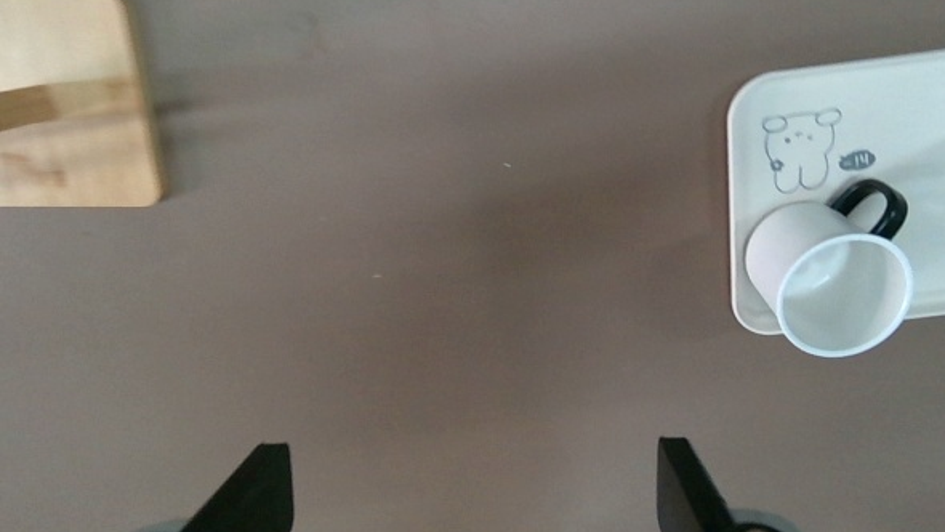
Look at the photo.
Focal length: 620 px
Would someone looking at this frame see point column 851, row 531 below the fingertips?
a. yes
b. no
a. yes
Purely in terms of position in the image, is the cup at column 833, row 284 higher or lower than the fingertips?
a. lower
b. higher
b. higher
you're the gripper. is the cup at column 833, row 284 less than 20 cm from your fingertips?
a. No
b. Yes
a. No
